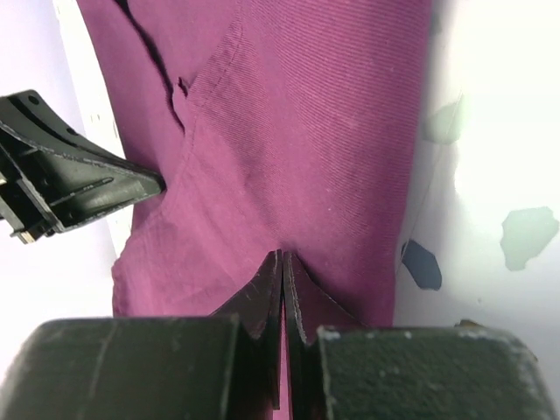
Please give distance of the surface at 15,332 from the surface at 12,286. (in centimetres)
12.3 centimetres.
Checking: how far is the surface at 111,24 from my camera right now in centimetres?
22.5 centimetres.
Estimate how far from the lens the surface at 15,332 is. (in centimetres)
70.5 centimetres.
Measure the surface at 392,148 to the surface at 111,24, straight line. (in centimetres)
22.5 centimetres.
Tell me the distance from the viewpoint to the surface at 178,299. (in centimetres)
25.0 centimetres.
